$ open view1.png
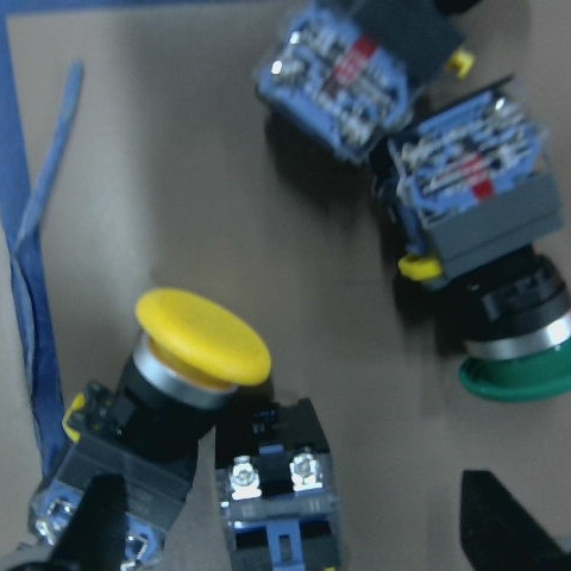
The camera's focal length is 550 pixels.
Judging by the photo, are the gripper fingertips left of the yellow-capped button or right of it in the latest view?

right

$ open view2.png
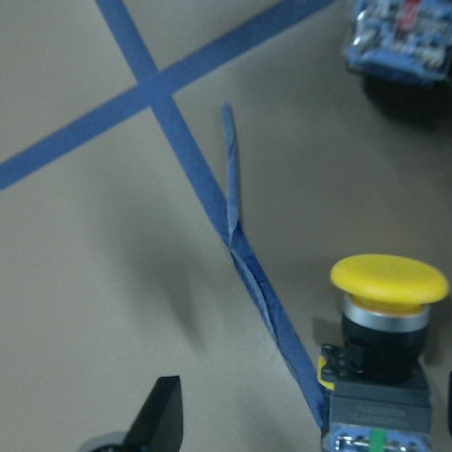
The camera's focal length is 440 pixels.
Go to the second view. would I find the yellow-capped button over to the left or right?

right

